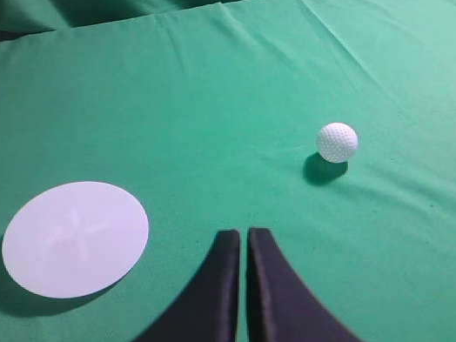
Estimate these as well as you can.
Suppose a gap were cut just big enough for the ball near (337,141) to drop through. Could the round white plate near (79,235) be dropped through it?
Answer:
no
Does moving the ball near (337,141) to the image centre require decreasing its x-coordinate?
Answer:
yes
Would the gripper need to open wider for the ball near (337,141) than for the round white plate near (79,235)?
Answer:
no
Panning which way, right or left, would be sensible if you want the round white plate near (79,235) centred in the shot?
Answer:
left
